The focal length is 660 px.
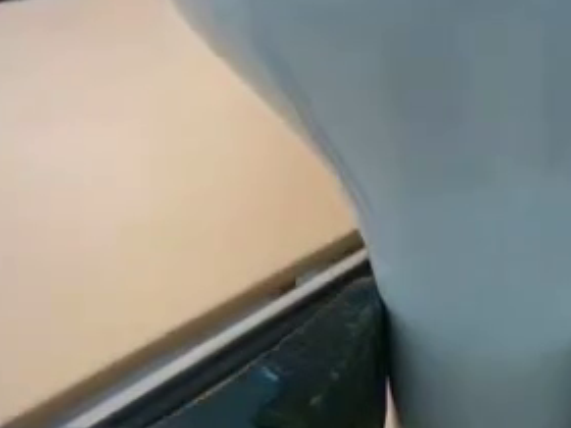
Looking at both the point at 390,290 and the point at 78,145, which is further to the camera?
the point at 78,145

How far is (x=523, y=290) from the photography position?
0.262 feet

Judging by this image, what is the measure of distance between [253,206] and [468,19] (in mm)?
667

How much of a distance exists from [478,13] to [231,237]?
0.636 m

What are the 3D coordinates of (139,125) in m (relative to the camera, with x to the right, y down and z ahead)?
(-0.171, -0.108, 0.850)

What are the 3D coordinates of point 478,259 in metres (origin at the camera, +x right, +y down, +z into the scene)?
(0.024, 0.006, 0.079)

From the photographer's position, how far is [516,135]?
2.73 inches

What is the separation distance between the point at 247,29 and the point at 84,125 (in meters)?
0.815

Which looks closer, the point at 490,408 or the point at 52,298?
the point at 490,408

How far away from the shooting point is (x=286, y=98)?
0.261 feet

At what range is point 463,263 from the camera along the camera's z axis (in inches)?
3.15

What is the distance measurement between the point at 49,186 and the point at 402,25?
74.4 cm

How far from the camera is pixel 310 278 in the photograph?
0.655 m

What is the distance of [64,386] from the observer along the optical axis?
0.571 m

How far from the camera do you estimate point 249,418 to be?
0.210 ft

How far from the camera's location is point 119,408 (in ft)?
1.768

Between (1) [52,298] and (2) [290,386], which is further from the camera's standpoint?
(1) [52,298]

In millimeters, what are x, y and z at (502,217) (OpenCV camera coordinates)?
(26, 0, 75)

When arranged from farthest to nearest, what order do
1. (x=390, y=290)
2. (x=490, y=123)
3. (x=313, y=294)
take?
1. (x=313, y=294)
2. (x=390, y=290)
3. (x=490, y=123)

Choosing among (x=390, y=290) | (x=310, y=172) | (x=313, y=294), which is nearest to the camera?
(x=390, y=290)

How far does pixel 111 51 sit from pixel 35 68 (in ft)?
0.325

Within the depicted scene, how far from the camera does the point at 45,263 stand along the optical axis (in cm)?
67.6
